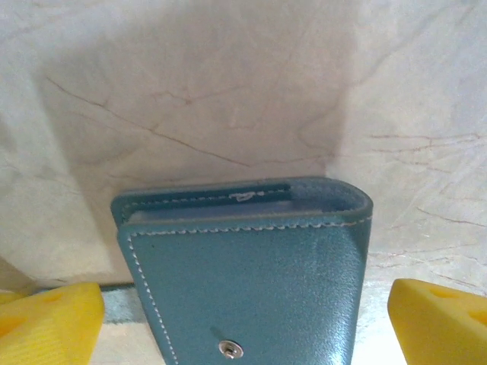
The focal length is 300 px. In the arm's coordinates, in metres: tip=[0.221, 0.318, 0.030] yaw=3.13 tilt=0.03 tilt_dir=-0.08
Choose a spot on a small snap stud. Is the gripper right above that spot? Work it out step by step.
Small snap stud: pixel (230, 349)
Going straight down, the gripper lands at: (244, 296)
Gap right in the image ≈ -0.005 m
Gap up in the image ≈ -0.027 m
Image right, in the arm's axes = (cos(yaw), sin(yaw)) = (cos(3.13), sin(3.13)) = (-1.000, 0.012)
Image up, in the arm's axes = (-sin(yaw), cos(yaw)) = (-0.012, -1.000)
Move = gap right · image right + gap up · image up = -0.005 · (-1.000, 0.012) + (-0.027) · (-0.012, -1.000) = (0.005, 0.027) m
Goal = tip + move = (0.221, 0.318) + (0.005, 0.027) = (0.226, 0.345) m
Length of the move = √(0.005² + 0.027²) = 0.027 m
Lined up (within 0.02 m)? 0.027 ≥ 0.02, so no
